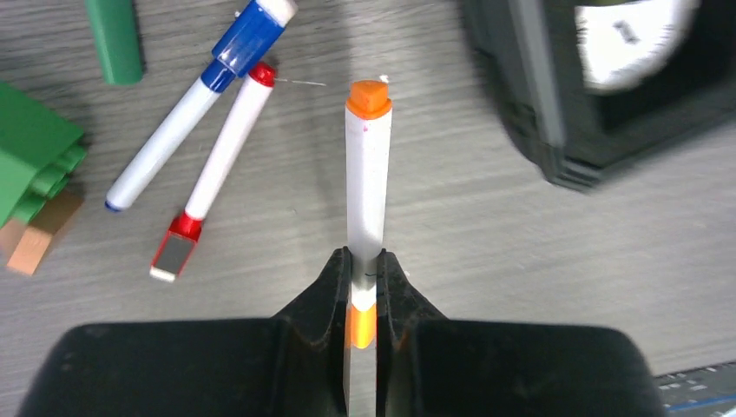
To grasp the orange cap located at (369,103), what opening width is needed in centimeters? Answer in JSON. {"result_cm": 1.1}
